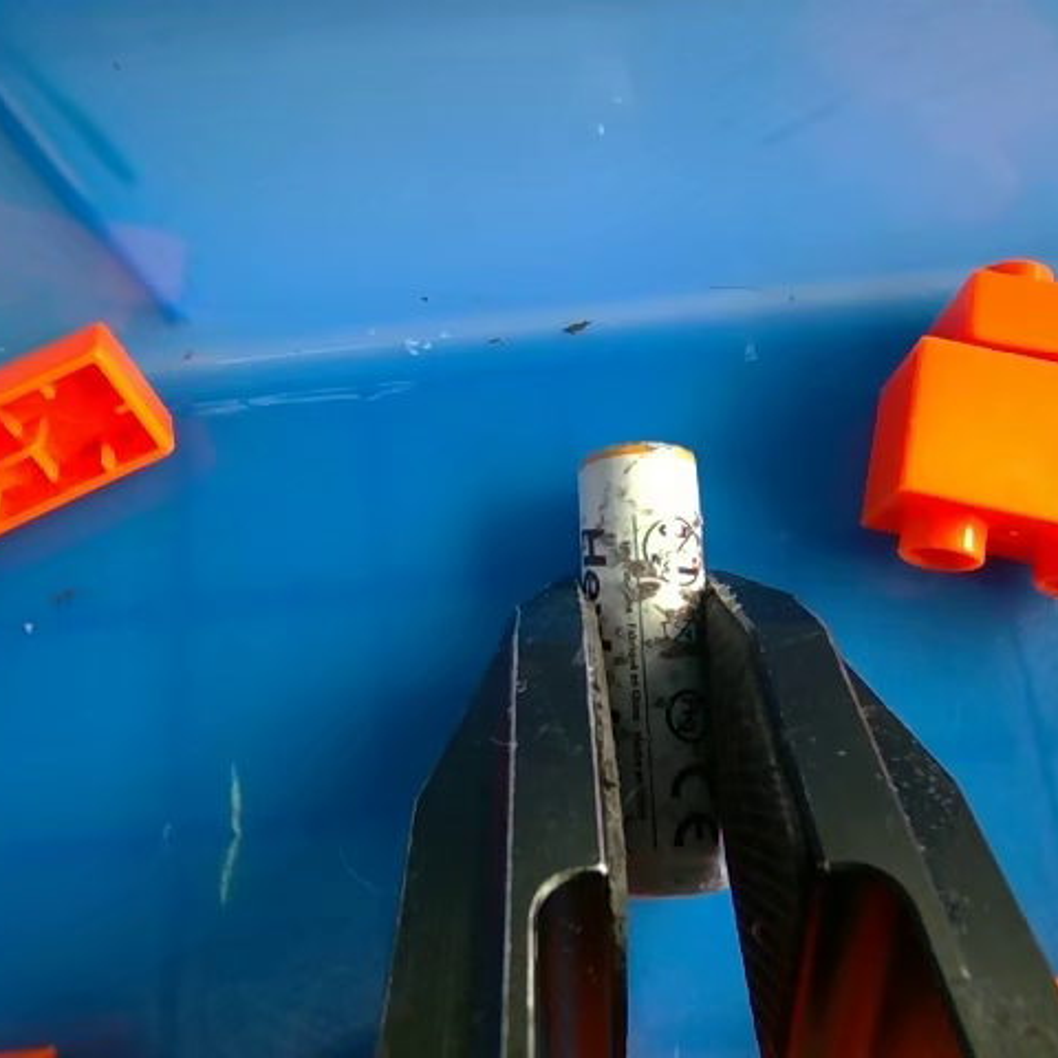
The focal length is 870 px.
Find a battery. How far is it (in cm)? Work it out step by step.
Position in the image: (640, 497)
Edges: (634, 443), (663, 894)
Size in pixels = √((663 - 634)² + (894 - 443)²) = 452 px
True size ≈ 4.7 cm
Depth = focal length · true size / size in pixels = 870 · 4.7 / 452 = 9.0 cm
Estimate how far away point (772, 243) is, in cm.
11.3
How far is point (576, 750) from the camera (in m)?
0.068
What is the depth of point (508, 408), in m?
0.116
